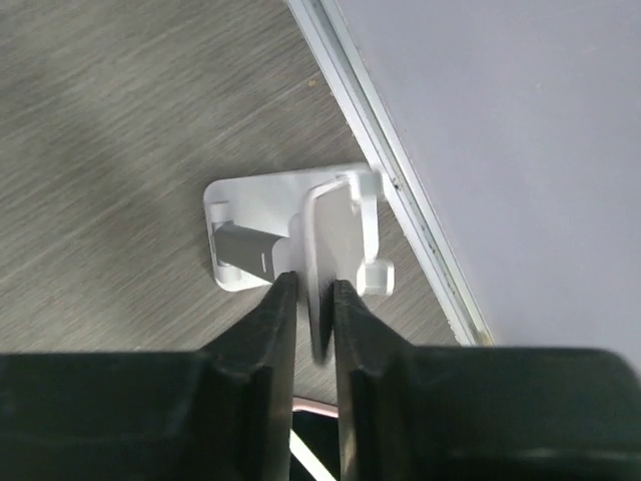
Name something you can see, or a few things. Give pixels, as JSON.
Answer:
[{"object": "white folding stand", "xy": [249, 225]}]

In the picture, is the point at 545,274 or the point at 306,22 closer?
the point at 306,22

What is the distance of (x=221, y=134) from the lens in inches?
8.74

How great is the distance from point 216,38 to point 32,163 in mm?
113

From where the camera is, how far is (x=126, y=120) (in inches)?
7.94

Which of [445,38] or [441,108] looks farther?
[441,108]

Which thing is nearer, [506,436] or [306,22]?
[506,436]

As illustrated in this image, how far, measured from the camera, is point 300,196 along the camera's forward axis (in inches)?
9.46

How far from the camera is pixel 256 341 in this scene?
0.084m

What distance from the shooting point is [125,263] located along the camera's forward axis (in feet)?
0.700

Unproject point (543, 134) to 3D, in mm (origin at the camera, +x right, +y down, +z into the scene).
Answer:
(117, -56, 205)

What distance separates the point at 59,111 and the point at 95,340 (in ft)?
0.395

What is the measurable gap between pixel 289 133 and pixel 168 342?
14.4 cm

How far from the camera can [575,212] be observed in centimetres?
21.2

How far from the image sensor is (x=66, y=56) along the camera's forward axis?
187 millimetres

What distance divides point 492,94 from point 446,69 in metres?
0.033

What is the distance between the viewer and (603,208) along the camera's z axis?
0.197 m

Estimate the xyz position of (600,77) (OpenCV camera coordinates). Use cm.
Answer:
(12.0, -7.0, 16.7)
